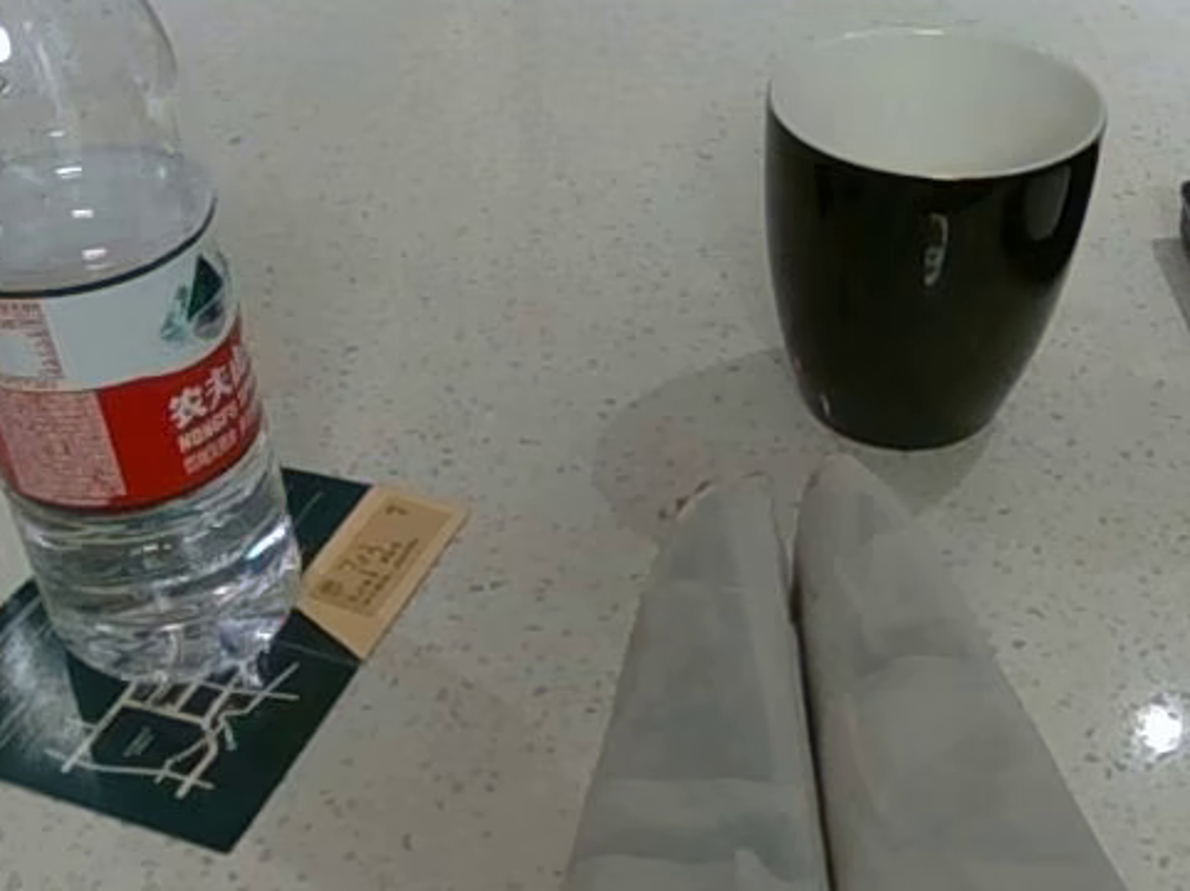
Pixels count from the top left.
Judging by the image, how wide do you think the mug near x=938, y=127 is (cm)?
I'd say 8.3 centimeters.

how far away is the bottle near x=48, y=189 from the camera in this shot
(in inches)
The camera is 12.4 inches from the bottle near x=48, y=189.

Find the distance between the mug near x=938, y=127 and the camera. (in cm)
48.2 centimeters from the camera.

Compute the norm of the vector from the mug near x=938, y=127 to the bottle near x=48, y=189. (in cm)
27.1 centimeters

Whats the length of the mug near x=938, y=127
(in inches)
Roughly 4.8 inches at its longest.

